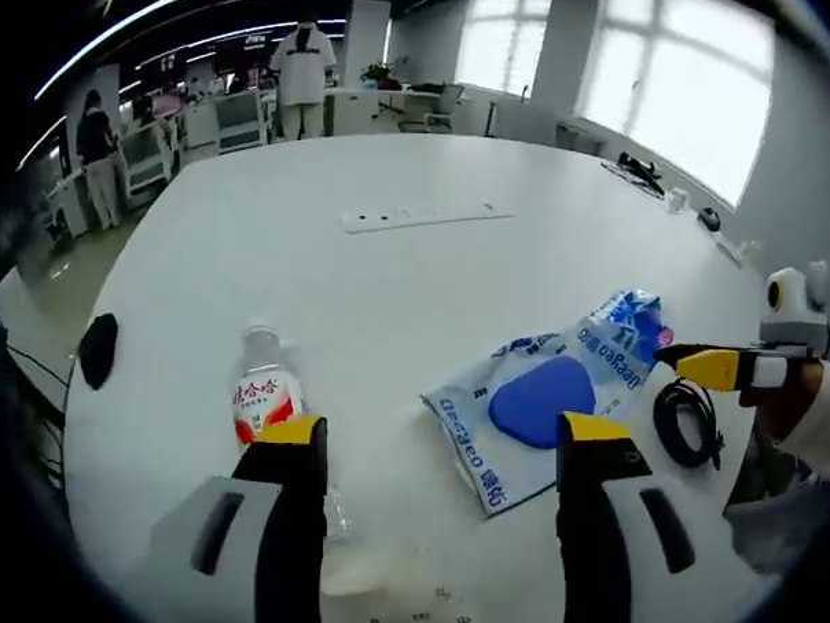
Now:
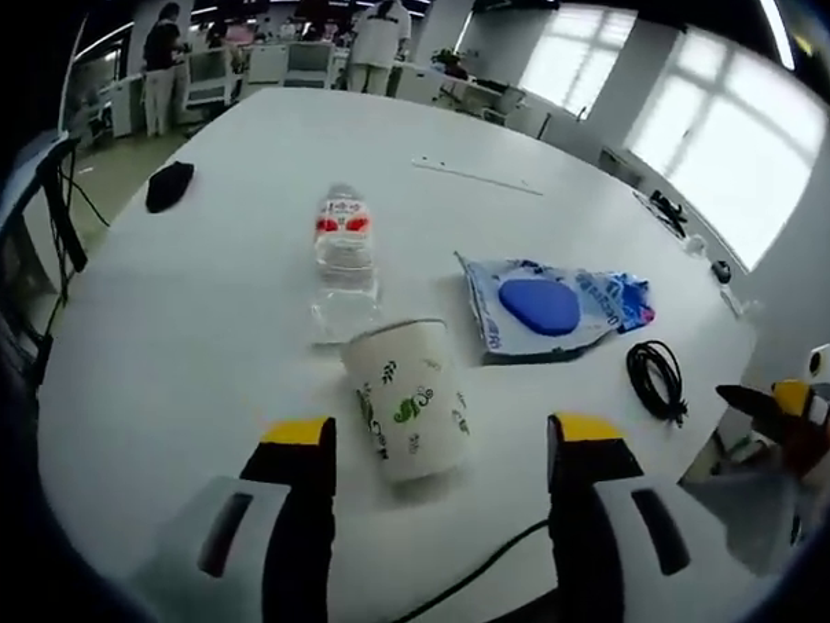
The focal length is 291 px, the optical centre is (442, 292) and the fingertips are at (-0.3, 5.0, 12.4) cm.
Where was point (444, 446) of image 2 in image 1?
out of view
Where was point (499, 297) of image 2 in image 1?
[491, 419]
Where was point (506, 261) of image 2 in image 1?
[491, 358]
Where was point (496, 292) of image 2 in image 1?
[486, 413]
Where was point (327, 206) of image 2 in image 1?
[237, 394]
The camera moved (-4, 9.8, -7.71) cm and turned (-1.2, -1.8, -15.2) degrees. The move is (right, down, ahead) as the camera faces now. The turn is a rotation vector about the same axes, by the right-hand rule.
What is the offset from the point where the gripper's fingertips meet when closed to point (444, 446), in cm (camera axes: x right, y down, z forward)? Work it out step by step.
Same point in image 1: out of view, so can't triangulate
Depth ≈ 13.0 cm
Right of the camera ≈ 0.1 cm
Down from the camera ≈ 7.7 cm
From the fingertips = (right, down, depth) - fingertips = (0.1, 7.7, 13.0) - (-0.3, 5.0, 12.4) = (0.4, 2.7, 0.6) cm
Between the fingers? no
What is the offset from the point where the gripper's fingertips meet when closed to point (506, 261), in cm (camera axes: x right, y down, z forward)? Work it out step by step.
Same point in image 1: (491, 358)
Lens distortion: small
Without the rotation = (491, 358) rotated by (1.2, 1.8, 15.2) degrees = (482, 364)
Disparity in y = 364 - 261 = 103 px
Pixels from centre = 364 - 292 = 72 px
Depth = (focal length · move down - pixels from centre · move ahead) / disparity = (291 · 9.8 - 72 · (-7.71)) / 103 = (2851.8 - (-555.12)) / 103 = 3406.92 / 103 = 33.1 cm
Right of the camera = (x - centre x) · depth / focal length = (506 - 442) · 33.1 / 291 = 7.3 cm
Down from the camera = (y - centre y) · depth / focal length = (261 - 292) · 33.1 / 291 = -3.5 cm
From the fingertips = (right, down, depth) - fingertips = (7.3, -3.5, 33.1) - (-0.3, 5.0, 12.4) = (7.6, -8.5, 20.7) cm
Between the fingers? no
